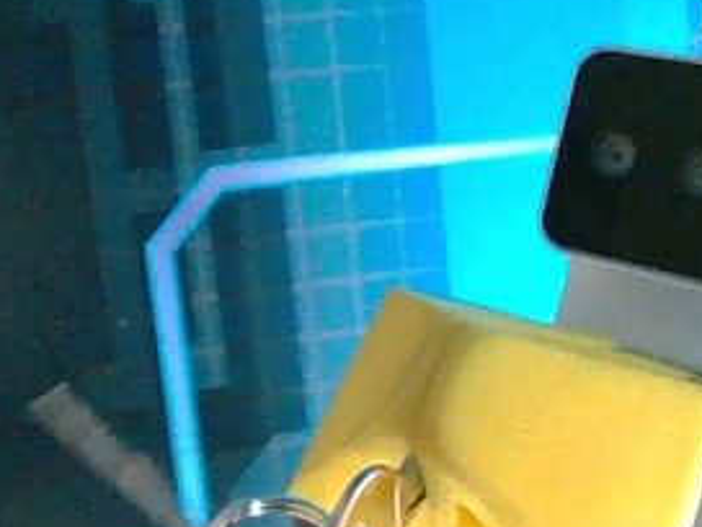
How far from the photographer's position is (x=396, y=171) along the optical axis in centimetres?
70.1

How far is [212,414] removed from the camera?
2.338 feet

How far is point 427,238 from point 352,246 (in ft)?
0.175

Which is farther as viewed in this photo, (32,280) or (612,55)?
(32,280)

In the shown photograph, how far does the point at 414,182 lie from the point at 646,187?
51.8 centimetres

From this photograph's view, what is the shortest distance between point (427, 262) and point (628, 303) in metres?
0.519

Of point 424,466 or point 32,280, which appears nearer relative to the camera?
point 424,466

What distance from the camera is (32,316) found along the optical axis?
686mm

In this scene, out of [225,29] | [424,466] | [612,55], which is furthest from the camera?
[225,29]

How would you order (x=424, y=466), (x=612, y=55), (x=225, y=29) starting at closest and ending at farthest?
1. (x=424, y=466)
2. (x=612, y=55)
3. (x=225, y=29)

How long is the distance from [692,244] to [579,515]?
89 millimetres

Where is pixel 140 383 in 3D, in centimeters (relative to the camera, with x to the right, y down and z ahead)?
(-14.4, 8.2, 70.3)

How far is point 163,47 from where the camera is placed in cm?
66.8

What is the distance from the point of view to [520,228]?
718mm

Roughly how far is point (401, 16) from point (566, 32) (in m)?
0.119

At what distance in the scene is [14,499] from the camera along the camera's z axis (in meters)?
0.704

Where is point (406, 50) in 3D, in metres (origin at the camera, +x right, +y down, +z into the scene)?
(0.039, -0.147, 0.687)

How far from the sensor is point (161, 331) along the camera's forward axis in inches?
27.50

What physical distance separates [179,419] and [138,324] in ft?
0.241

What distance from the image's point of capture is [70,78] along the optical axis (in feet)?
2.176

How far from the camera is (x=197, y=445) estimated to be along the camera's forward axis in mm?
715

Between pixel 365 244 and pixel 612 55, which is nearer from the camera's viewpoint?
pixel 612 55

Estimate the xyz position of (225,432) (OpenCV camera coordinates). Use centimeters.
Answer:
(-8.7, 11.8, 71.6)
